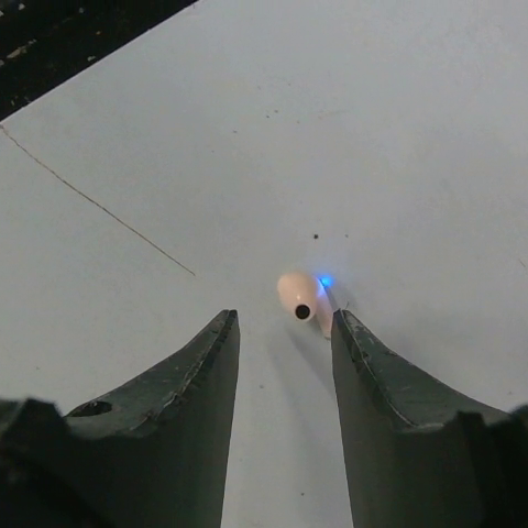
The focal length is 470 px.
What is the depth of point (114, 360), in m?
0.17
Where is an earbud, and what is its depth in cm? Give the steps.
Pixel: (304, 296)
Edge pixels: (297, 319), (321, 282)
Size in pixels = √((321 - 297)² + (319 - 282)²) = 44 px
True size ≈ 1.6 cm
Distance = focal length × true size / size in pixels = 470 × 1.6 / 44 = 17.1 cm
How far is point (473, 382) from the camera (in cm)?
19.5
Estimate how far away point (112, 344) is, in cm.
16.6
